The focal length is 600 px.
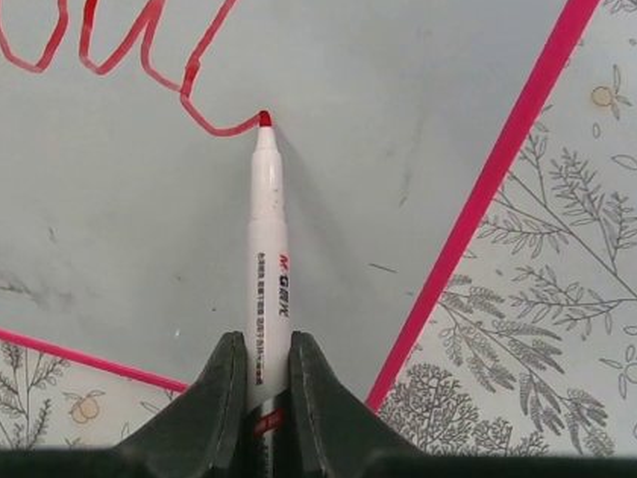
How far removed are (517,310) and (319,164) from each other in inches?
5.40

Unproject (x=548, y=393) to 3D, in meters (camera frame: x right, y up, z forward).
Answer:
(0.096, -0.065, 0.253)

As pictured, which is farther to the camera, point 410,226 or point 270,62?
point 410,226

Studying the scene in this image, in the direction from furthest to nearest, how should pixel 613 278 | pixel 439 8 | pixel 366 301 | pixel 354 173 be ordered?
pixel 613 278
pixel 366 301
pixel 354 173
pixel 439 8

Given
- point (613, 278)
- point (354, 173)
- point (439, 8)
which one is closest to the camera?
point (439, 8)

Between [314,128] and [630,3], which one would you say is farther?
[630,3]

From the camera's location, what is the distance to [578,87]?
10.24 inches

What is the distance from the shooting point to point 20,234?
7.95 inches

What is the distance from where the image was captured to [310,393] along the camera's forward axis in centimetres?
10.1

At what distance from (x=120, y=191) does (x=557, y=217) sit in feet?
0.586

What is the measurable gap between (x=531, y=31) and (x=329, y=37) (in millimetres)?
44

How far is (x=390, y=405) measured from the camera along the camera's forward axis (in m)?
0.256

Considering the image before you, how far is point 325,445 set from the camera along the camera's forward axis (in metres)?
0.080

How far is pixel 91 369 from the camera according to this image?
0.264 m

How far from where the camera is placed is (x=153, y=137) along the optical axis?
164mm

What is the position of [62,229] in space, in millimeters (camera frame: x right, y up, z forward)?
(-86, 3, 196)

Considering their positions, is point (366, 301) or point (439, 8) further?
point (366, 301)

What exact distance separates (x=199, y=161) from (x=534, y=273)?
0.158m

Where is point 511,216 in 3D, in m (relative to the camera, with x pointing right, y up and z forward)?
(0.081, 0.009, 0.258)

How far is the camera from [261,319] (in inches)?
5.04

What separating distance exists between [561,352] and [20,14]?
0.760 ft

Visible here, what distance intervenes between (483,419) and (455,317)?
0.045 meters

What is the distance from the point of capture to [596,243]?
256 millimetres
